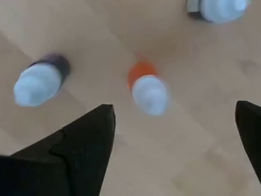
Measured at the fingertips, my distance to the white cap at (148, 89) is 1.7 cm.
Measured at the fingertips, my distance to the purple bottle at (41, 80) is 6.7 cm.
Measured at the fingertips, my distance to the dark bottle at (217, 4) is 5.3 cm.
